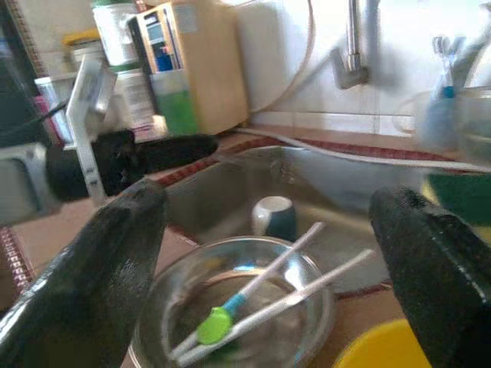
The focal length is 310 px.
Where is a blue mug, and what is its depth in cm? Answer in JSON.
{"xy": [273, 214], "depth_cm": 50.7}
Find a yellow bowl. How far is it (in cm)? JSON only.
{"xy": [380, 340], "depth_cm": 13.1}
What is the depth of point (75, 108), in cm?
22.6
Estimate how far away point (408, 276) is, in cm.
7.7
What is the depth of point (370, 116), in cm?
56.8
